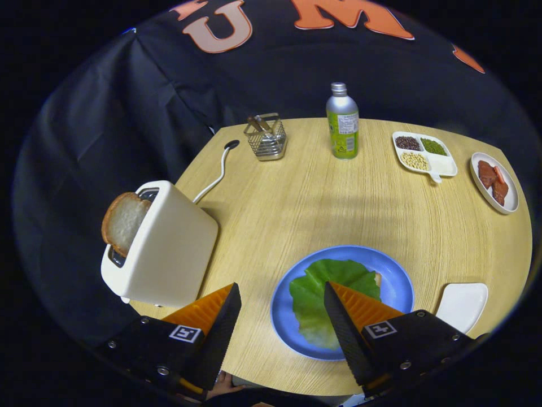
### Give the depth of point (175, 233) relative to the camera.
about 10.4 inches

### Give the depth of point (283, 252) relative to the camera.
about 12.5 inches

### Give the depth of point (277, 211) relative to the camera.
about 14.9 inches

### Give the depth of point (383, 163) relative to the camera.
about 14.1 inches

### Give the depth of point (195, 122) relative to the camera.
about 33.5 inches

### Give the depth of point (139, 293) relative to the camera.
about 7.1 inches

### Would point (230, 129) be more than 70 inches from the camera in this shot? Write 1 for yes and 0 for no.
0

